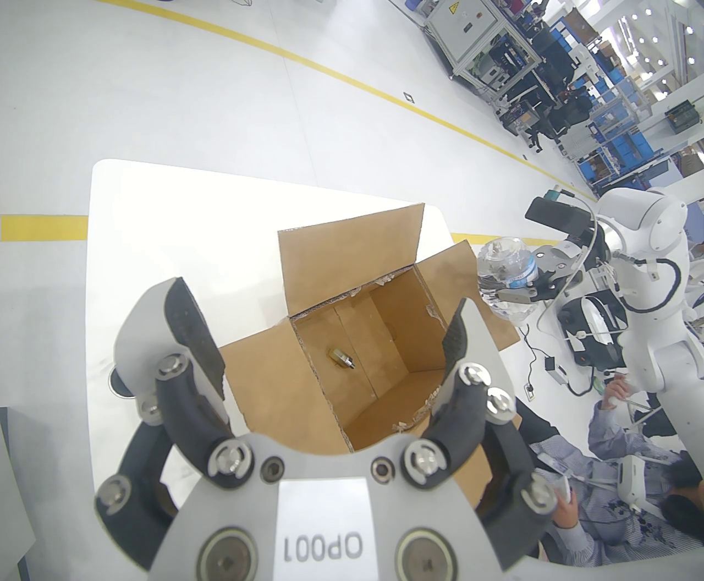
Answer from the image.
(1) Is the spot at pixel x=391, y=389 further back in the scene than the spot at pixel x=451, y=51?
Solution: No
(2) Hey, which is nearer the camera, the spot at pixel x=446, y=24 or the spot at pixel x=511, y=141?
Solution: The spot at pixel x=446, y=24
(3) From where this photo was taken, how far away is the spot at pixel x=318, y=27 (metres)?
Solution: Around 2.33 meters
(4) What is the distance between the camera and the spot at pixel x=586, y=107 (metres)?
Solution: Around 4.59 meters
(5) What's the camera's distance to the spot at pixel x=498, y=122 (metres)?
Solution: Around 4.45 meters
